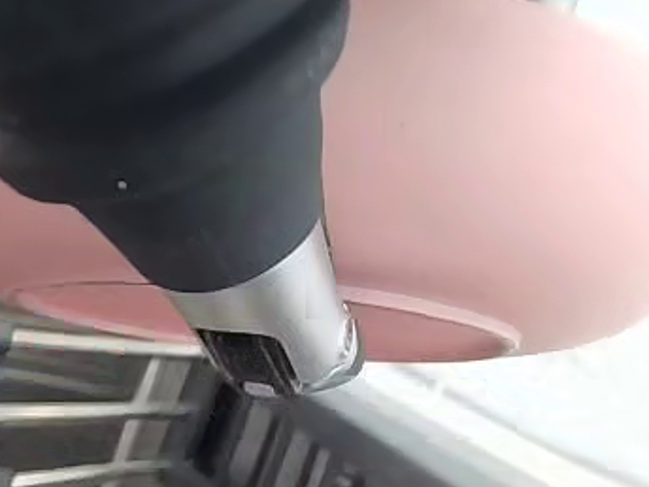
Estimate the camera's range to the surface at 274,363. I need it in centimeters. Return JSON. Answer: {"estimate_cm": 9.4}
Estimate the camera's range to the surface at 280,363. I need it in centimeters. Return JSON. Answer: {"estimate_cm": 9.5}
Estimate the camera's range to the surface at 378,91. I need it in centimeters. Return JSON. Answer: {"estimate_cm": 8.0}
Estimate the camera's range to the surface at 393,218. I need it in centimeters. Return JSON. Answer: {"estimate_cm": 8.8}
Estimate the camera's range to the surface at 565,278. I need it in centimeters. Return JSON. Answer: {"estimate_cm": 10.8}
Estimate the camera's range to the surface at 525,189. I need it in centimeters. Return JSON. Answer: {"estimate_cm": 9.3}
